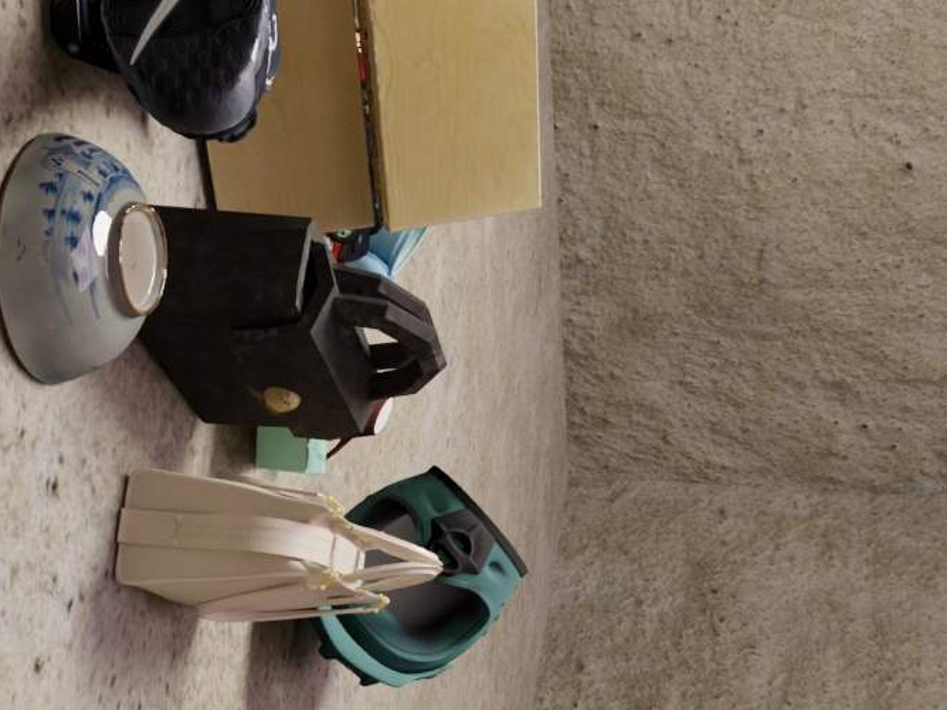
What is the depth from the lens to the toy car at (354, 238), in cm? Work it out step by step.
Opposite edges: (367, 86), (332, 255)
Physical span across the line of sight: about 15.4 cm
Span in the image = sqrt((367 - 332)^2 + (255 - 86)^2) = 173 px
Focal length: about 1300 px
Distance from the camera = focal length * physical span / span in the image = 1300 * 15.4 / 173 = 115.7 cm
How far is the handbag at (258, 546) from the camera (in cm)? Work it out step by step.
Opposite edges: (116, 529), (443, 568)
Physical span across the line of sight: about 22.9 cm
Span in the image = sqrt((443 - 116)^2 + (568 - 529)^2) = 329 px
Distance from the camera = focal length * physical span / span in the image = 1300 * 22.9 / 329 = 90.5 cm
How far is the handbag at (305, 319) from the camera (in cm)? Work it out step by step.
Opposite edges: (137, 336), (438, 336)
Physical span across the line of sight: about 20.7 cm
Span in the image = 438 - 137 = 301 px
Distance from the camera = focal length * physical span / span in the image = 1300 * 20.7 / 301 = 89.4 cm
